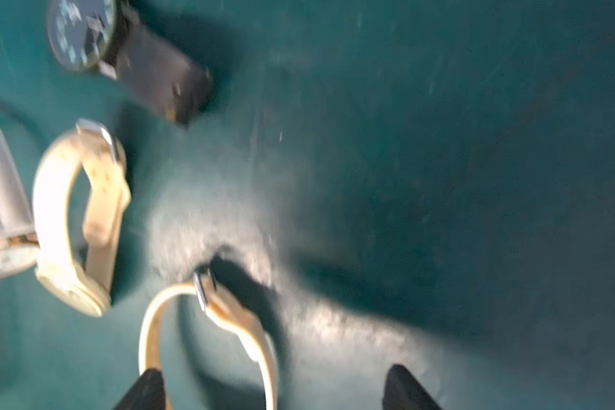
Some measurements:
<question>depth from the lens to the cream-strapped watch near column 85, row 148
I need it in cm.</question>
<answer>13.4 cm</answer>
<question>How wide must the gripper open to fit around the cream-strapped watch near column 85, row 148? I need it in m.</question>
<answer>0.036 m</answer>
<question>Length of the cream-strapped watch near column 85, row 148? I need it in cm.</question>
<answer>7.0 cm</answer>
